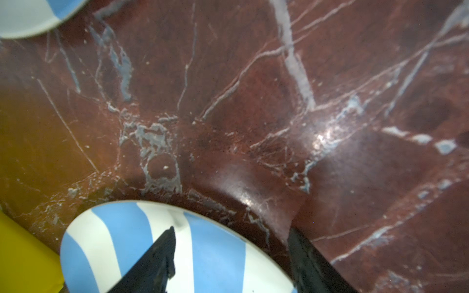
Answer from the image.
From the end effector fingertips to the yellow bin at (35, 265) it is 179mm.
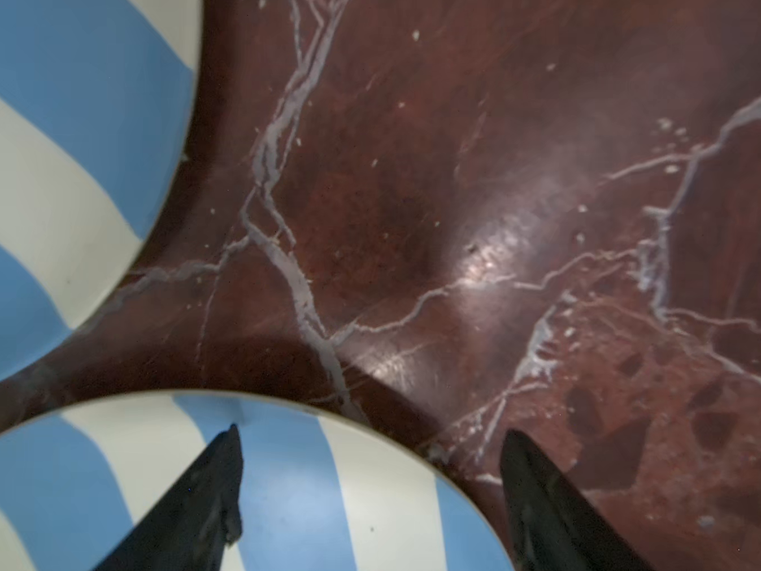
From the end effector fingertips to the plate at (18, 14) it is 120mm.
